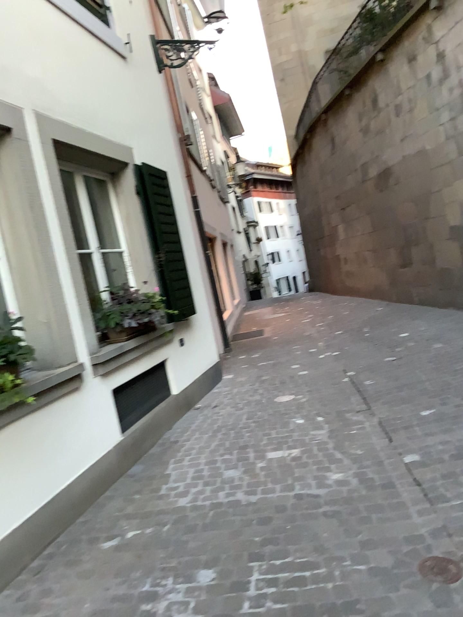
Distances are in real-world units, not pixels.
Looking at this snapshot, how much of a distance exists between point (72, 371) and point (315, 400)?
90.6 inches

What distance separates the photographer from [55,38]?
3920mm

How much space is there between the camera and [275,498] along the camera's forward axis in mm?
2938

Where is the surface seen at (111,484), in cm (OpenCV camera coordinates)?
(-81, 124, 349)

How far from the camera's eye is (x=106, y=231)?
450cm

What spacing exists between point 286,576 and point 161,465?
64.4 inches

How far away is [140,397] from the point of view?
4355 millimetres

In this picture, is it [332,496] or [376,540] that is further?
[332,496]

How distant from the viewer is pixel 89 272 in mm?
4195

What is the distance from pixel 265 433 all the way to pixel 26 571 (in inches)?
77.8

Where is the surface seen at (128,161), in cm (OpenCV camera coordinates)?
(-97, -133, 488)

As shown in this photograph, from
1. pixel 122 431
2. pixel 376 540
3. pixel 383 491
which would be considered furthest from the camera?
pixel 122 431

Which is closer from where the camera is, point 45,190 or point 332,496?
point 332,496

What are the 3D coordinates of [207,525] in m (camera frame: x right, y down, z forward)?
(-0.12, 1.20, 2.75)

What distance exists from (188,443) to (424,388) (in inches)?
81.0

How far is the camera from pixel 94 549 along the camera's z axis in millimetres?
2676

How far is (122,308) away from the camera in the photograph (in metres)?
4.17

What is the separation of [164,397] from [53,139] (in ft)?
7.91

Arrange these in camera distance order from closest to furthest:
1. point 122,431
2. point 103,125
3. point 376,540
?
point 376,540 < point 122,431 < point 103,125

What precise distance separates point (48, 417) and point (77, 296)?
102cm

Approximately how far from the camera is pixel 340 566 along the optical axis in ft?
7.33

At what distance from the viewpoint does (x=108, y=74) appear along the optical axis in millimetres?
4883
